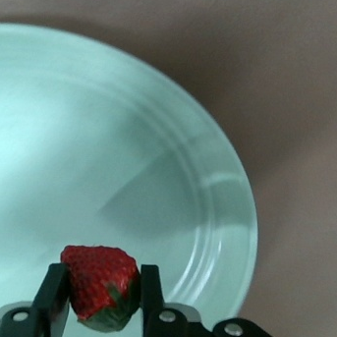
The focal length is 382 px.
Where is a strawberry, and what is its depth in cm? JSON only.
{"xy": [96, 275], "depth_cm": 14.1}
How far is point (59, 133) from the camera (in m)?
0.160
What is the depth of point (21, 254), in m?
0.180
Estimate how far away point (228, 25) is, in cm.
15.2
